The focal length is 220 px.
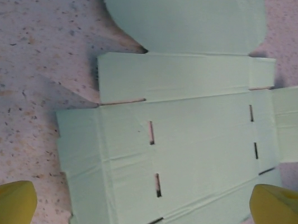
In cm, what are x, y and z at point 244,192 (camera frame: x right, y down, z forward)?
(11.2, 9.4, 25.7)

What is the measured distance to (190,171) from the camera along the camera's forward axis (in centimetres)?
21.1

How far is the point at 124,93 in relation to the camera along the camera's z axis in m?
0.174

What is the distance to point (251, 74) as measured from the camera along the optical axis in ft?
0.885

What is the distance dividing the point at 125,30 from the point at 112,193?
12.9cm

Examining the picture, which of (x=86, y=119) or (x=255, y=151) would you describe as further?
(x=255, y=151)

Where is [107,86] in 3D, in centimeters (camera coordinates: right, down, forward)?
(-3.2, -1.9, 16.6)

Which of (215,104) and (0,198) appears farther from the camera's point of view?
(215,104)

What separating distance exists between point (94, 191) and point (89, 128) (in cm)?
4.7

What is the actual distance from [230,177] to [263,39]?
0.182 metres

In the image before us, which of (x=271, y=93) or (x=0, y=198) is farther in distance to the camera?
(x=271, y=93)

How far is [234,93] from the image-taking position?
251mm

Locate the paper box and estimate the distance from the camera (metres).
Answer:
[184, 137], 0.208 metres

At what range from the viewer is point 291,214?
7.0cm

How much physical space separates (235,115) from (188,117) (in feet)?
0.240

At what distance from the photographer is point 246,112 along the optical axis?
263 millimetres

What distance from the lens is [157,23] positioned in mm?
194

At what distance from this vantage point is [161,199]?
0.192 metres
